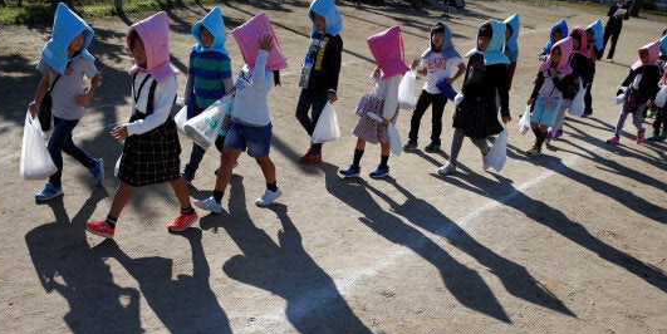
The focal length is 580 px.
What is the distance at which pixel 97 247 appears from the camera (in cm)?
482

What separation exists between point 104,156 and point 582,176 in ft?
19.7

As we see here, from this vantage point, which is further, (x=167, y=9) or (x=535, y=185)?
(x=167, y=9)

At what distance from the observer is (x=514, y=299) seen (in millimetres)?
4662

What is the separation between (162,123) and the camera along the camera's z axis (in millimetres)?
4686

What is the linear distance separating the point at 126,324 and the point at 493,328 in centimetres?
258

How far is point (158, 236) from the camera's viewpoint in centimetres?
512

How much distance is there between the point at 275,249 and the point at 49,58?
2545mm

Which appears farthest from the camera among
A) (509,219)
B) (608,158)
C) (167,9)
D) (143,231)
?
(167,9)

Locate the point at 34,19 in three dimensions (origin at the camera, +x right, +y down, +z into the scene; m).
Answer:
(-6.64, -3.28, 13.07)

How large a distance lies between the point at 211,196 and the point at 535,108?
15.4 ft

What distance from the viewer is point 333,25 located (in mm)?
6568

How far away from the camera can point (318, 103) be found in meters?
6.86

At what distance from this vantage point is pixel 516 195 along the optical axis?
6856 mm

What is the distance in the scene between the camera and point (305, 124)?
710cm

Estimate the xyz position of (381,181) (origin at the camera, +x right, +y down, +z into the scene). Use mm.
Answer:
(561, 170, 6862)

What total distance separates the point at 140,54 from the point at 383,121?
9.30 ft

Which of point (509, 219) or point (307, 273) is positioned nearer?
point (307, 273)

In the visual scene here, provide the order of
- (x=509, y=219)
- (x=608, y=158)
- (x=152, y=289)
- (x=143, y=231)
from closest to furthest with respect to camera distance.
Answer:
(x=152, y=289) → (x=143, y=231) → (x=509, y=219) → (x=608, y=158)

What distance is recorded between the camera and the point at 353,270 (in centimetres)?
486

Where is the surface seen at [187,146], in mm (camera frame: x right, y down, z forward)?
(-1832, -260, 7365)

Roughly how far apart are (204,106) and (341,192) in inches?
68.6

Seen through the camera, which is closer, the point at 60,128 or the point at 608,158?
the point at 60,128
